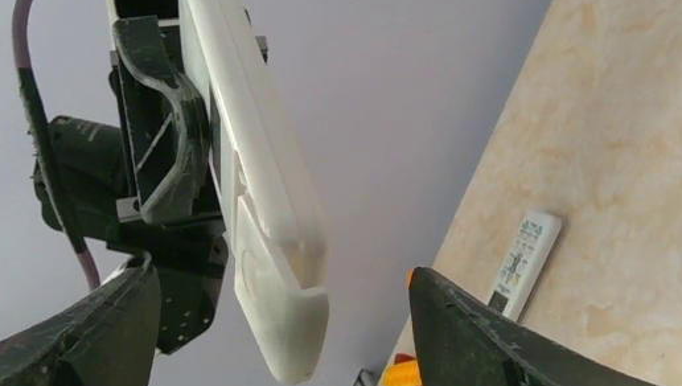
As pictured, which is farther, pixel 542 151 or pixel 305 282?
pixel 542 151

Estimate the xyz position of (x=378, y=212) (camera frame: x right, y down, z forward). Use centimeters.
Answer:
(5.3, 2.8, 83.5)

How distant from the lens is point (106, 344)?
0.100m

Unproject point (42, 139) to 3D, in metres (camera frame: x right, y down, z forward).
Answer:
(-0.170, -0.031, 0.313)

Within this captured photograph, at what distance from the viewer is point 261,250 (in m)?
0.135

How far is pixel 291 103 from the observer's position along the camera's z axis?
786 mm

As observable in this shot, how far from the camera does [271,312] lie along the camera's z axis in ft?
0.462

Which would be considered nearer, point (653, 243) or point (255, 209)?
point (255, 209)

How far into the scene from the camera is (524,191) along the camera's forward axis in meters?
0.662

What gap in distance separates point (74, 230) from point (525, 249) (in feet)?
1.382

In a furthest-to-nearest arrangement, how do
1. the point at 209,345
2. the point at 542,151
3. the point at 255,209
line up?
the point at 209,345 → the point at 542,151 → the point at 255,209

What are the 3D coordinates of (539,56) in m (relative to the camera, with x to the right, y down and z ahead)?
(0.252, -0.174, 0.750)

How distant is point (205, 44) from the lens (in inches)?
6.64

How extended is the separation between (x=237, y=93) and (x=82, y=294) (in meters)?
0.717

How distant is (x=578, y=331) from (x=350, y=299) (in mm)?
399

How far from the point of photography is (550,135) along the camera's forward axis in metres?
0.659

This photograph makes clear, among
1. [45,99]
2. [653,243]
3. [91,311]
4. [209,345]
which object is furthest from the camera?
[209,345]

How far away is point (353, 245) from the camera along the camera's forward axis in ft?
2.745

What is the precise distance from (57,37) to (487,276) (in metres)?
0.607

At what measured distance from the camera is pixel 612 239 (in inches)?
19.93

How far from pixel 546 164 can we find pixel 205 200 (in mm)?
488

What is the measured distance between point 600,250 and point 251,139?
1.484 ft
